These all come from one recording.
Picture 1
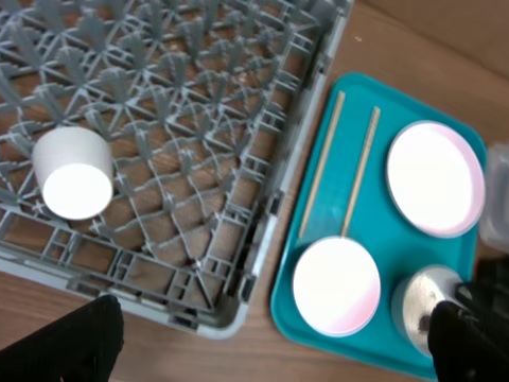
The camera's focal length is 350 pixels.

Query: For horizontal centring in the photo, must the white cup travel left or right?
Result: Right.
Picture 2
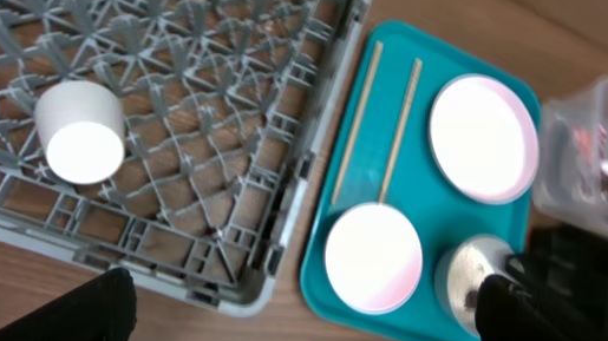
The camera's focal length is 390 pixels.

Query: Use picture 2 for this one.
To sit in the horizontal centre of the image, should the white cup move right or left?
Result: Right.
